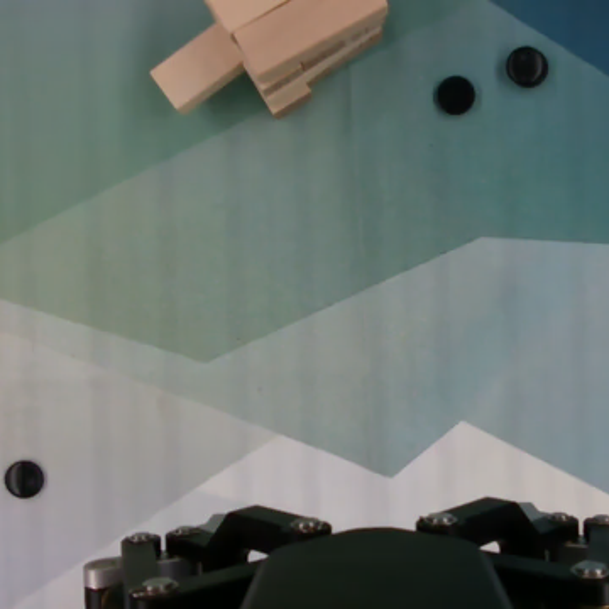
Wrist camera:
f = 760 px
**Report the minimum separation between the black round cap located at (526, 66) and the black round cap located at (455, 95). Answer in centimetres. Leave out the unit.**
2.0

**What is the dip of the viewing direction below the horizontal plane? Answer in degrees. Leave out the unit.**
85

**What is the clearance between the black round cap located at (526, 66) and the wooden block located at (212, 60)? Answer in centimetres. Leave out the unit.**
14.8

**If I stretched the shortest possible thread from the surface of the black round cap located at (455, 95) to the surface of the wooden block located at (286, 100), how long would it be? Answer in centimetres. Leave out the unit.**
7.2

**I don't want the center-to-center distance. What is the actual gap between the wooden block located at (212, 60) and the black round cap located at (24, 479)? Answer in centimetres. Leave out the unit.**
21.9

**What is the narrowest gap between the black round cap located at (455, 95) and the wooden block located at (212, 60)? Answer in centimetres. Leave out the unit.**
10.9

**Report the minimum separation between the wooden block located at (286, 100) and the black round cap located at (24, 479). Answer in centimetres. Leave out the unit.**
24.5

